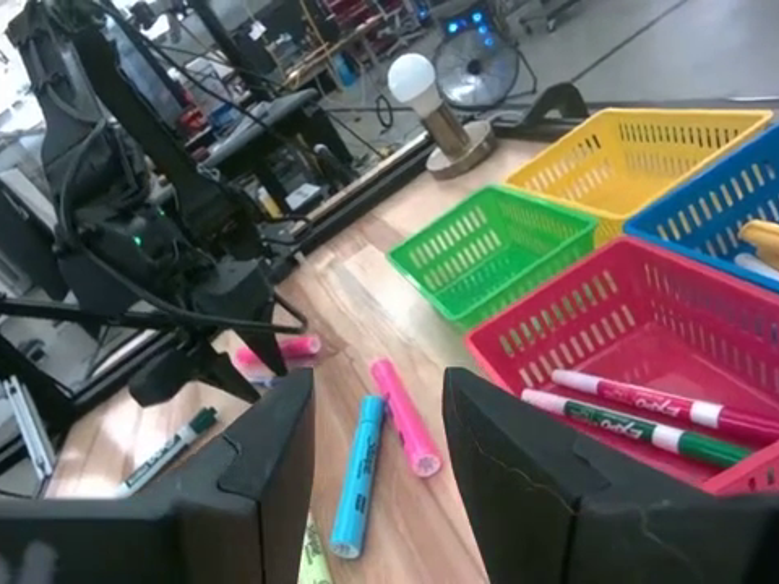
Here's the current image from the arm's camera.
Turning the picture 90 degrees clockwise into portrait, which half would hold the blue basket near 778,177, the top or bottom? bottom
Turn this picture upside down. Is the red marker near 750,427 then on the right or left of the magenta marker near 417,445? left
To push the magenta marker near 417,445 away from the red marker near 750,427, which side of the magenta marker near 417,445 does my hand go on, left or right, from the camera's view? right
